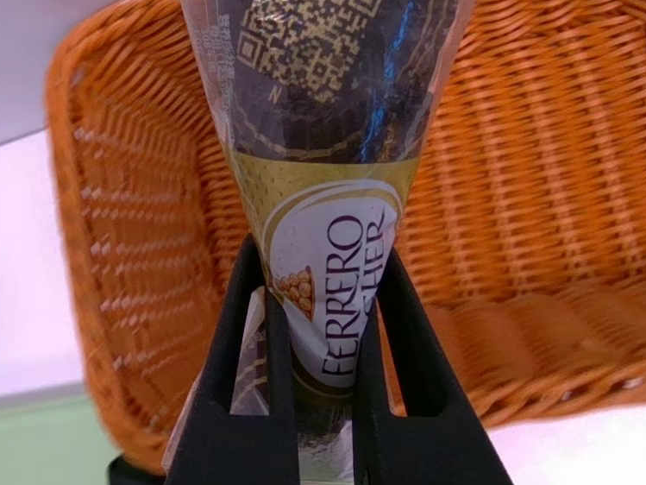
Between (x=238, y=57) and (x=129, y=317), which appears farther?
(x=129, y=317)

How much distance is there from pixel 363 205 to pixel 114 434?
7.56 inches

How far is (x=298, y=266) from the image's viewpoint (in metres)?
0.08

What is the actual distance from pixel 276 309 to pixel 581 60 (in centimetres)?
24.9

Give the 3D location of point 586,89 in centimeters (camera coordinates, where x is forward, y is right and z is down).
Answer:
(27.9, 12.2, -7.1)

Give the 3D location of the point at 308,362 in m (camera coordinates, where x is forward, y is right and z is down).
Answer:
(0.093, -0.003, 0.020)

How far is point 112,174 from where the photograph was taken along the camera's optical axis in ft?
0.84

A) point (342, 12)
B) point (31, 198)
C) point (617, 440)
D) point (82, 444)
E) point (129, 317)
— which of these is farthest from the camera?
point (31, 198)

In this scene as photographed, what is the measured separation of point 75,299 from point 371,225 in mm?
190

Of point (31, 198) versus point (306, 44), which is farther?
point (31, 198)

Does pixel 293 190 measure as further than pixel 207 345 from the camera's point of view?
No

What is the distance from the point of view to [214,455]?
69mm

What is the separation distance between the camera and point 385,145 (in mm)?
73

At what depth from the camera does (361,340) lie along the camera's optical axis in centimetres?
9.2

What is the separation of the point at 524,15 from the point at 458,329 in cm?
14.8

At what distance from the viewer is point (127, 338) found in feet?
0.78

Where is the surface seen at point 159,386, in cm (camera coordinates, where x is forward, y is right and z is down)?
(24.2, -7.3, 6.4)

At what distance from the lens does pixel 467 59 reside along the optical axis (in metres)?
0.29

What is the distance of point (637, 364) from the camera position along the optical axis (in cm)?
19.0

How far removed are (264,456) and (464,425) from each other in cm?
2.8

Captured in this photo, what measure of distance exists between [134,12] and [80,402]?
21.9 centimetres

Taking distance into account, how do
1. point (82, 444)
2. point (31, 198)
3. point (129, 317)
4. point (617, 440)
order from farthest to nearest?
point (31, 198)
point (82, 444)
point (617, 440)
point (129, 317)

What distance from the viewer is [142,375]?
238 mm
